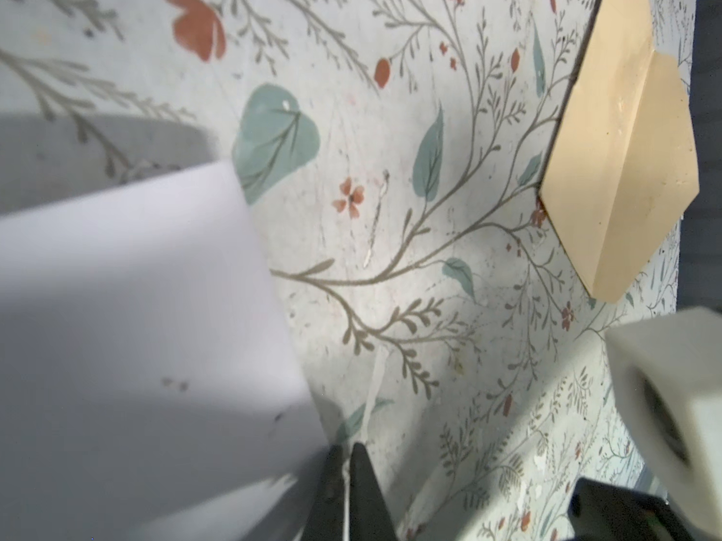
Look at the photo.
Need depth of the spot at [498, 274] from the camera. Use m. Roughly 0.15 metres.
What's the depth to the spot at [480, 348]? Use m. 0.15 metres.
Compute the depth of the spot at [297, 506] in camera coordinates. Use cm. Maybe 9 centimetres.
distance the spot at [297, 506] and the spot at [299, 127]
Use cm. roughly 10 centimetres
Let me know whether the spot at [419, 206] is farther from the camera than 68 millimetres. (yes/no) yes
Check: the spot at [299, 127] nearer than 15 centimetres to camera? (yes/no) yes
